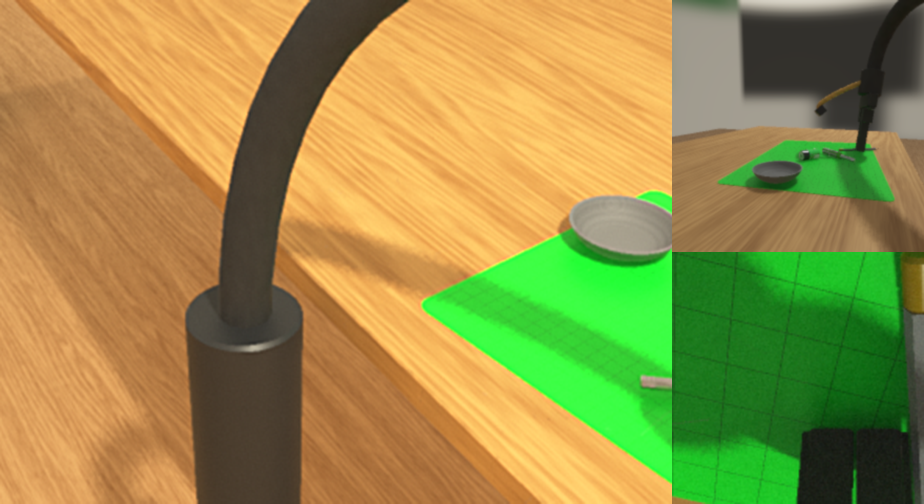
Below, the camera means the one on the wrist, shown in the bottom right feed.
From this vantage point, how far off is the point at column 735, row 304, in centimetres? approx. 13.2cm
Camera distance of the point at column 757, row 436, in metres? approx. 0.156m
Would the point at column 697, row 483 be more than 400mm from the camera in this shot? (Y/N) N
